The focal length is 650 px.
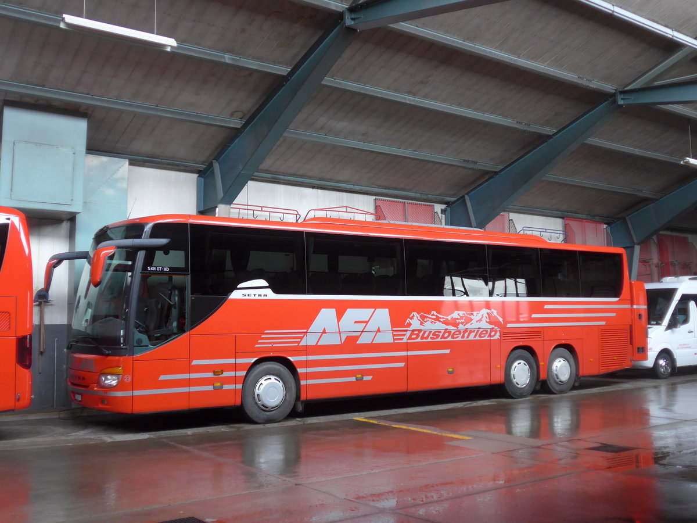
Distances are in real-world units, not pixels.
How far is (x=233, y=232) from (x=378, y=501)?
5.50 meters

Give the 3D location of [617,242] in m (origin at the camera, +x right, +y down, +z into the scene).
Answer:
(10.66, -0.75, 25.66)

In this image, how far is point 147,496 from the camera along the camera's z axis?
5.90 m

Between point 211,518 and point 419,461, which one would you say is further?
point 419,461

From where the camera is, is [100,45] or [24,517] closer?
[24,517]

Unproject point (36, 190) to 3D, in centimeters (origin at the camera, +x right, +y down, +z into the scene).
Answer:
(-579, -132, 1202)

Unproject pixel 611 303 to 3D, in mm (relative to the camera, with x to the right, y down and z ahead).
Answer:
(6089, 976, 14977)

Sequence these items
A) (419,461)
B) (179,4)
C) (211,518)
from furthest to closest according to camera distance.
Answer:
(179,4) > (419,461) > (211,518)

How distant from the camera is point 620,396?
1352cm

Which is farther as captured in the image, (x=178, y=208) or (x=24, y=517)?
(x=178, y=208)

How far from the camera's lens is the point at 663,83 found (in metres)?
16.4

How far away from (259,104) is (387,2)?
386 cm

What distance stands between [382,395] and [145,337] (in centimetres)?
621

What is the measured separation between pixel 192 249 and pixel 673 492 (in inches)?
274

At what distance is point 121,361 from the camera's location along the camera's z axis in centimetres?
916

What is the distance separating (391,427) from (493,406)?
320 cm

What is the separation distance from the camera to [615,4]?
1402 cm

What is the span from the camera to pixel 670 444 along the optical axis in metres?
8.23

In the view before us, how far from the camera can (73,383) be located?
9.83 m

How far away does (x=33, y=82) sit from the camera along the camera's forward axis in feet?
39.5

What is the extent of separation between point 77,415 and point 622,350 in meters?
11.9

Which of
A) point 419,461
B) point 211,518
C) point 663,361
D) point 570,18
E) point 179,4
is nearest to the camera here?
point 211,518

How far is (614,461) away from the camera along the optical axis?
7285mm
